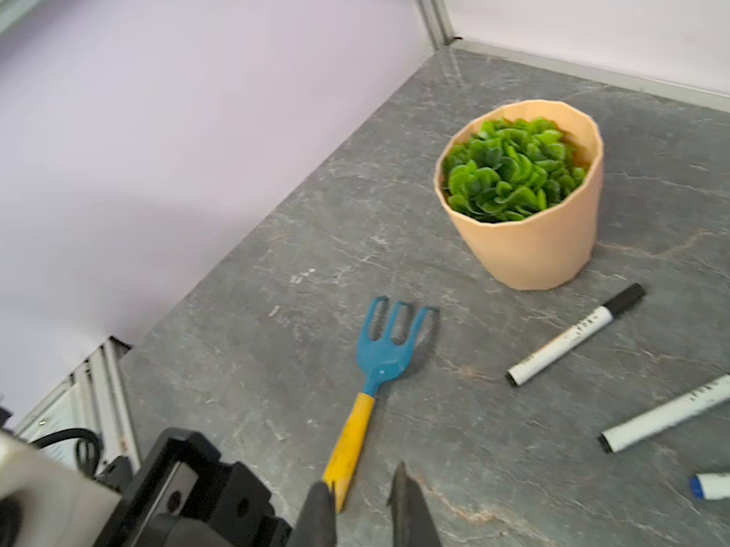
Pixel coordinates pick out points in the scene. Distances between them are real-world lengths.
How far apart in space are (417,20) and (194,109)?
39.5 cm

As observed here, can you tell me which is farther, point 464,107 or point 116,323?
point 116,323

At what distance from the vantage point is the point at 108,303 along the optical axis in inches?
27.01

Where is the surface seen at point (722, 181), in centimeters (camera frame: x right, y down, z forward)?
(33.1, -8.0, 42.3)

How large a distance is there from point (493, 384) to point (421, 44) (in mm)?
582

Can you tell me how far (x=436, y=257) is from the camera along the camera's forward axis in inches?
20.72

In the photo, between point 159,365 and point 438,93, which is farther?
point 438,93

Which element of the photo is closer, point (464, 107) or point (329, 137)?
point (464, 107)

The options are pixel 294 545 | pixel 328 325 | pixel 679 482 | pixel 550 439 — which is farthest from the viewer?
pixel 328 325

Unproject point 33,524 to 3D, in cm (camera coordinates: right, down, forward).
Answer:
(-6.3, 4.5, 8.9)

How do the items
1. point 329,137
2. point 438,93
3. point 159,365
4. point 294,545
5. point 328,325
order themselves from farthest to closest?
point 329,137 > point 438,93 > point 159,365 > point 328,325 > point 294,545

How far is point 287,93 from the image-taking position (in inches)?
26.82

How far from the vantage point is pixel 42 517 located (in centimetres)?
9.0

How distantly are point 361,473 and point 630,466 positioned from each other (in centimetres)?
22.1

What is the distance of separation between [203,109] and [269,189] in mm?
155

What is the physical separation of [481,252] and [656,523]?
0.220m

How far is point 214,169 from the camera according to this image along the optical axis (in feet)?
2.215

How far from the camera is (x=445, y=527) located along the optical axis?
381 millimetres

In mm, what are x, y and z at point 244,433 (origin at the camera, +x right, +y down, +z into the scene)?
(-134, 165, 518)

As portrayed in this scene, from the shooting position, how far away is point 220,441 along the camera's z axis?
52.6 cm

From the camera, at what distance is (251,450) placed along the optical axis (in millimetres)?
502

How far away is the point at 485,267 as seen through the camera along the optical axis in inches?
17.88

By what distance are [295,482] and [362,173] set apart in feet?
1.298
